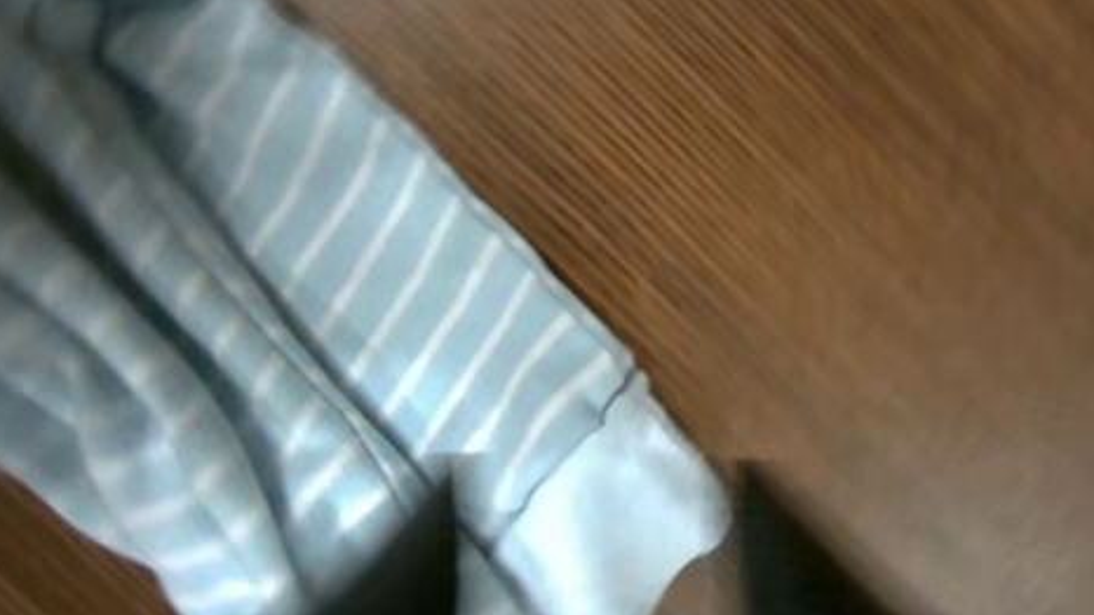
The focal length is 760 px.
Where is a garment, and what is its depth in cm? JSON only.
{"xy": [219, 318], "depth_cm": 14.5}
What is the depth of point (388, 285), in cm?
14.5
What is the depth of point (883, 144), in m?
0.143
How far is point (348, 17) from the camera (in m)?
0.142
